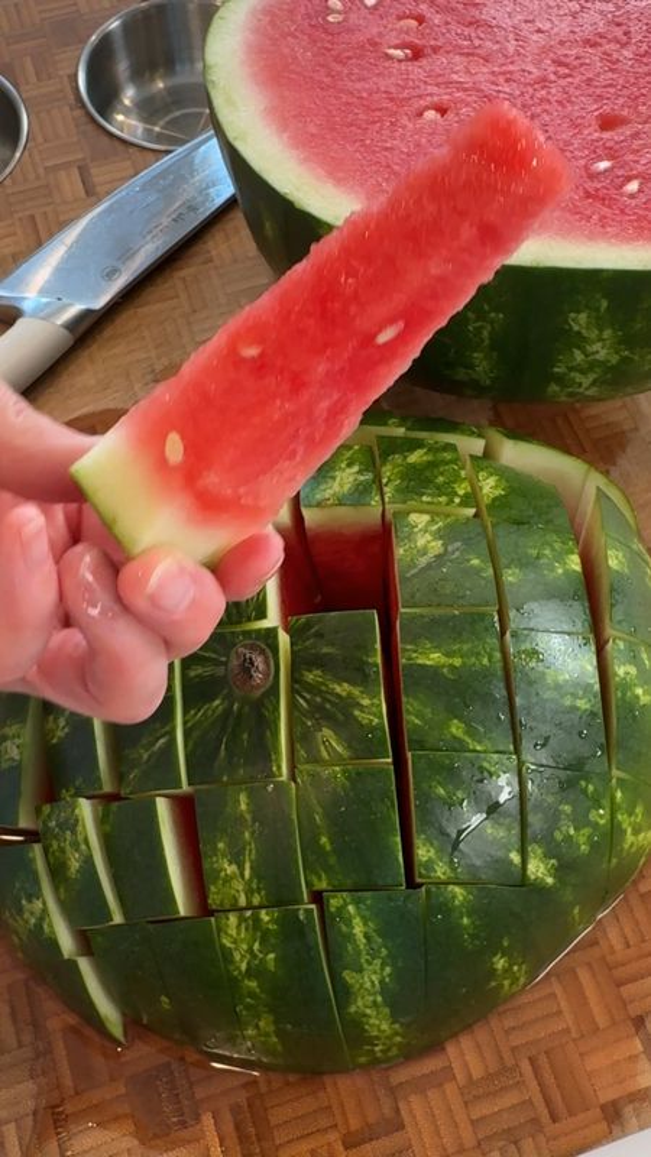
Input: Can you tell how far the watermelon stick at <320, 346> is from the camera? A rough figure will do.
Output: 36 cm
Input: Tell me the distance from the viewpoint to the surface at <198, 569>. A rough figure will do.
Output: 38 cm
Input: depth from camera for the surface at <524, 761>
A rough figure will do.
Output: 47 cm
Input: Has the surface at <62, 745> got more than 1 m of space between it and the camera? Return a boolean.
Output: false
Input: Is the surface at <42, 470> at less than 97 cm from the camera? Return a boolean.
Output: true
